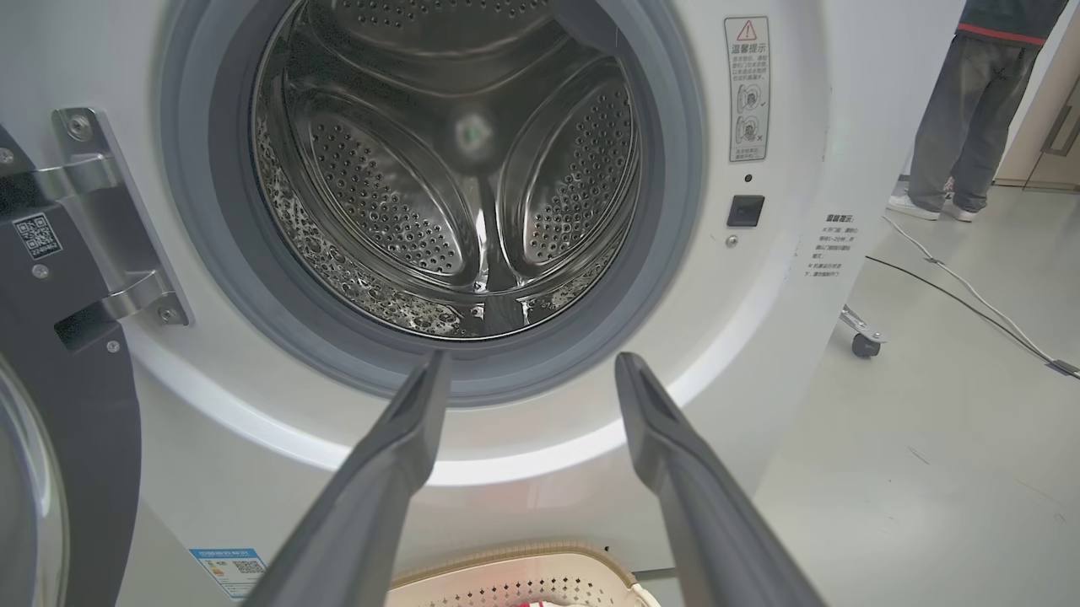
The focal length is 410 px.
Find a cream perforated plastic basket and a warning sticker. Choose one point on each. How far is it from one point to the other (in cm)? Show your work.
Cream perforated plastic basket: pixel (560, 574), depth ≈ 38.8 cm
Warning sticker: pixel (747, 30), depth ≈ 21.6 cm
Difference across the image ≈ 40.7 cm
Depth difference = 38.8 - 21.6 = 17.2 cm
Straight-line distance = √(difference across the image² + depth difference²) = √(40.7² + 17.2²) = 44.2 cm
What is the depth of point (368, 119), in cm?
50.9
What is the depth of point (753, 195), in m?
0.26
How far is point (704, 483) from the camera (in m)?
0.07
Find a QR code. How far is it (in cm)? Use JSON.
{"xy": [245, 566], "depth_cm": 37.9}
